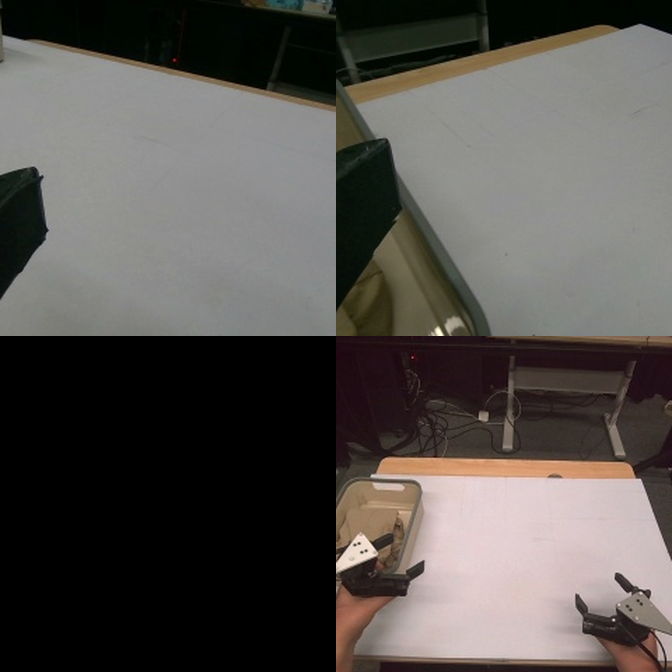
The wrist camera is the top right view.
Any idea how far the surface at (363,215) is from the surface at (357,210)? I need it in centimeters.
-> 0.2 cm
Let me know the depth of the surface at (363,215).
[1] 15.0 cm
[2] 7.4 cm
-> [2] 7.4 cm
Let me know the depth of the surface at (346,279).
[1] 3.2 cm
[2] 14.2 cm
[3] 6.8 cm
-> [3] 6.8 cm
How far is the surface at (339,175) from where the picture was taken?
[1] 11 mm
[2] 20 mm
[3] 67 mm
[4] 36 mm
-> [3] 67 mm
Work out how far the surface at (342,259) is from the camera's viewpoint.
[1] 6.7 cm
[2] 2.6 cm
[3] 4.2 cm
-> [1] 6.7 cm
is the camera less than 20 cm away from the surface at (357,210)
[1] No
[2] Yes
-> [2] Yes
